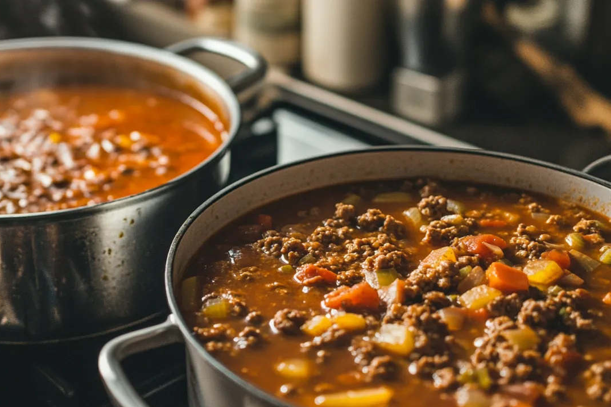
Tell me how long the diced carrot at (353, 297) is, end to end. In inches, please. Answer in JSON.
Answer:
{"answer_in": 1.3}
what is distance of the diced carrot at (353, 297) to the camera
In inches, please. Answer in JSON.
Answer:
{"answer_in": 27.9}
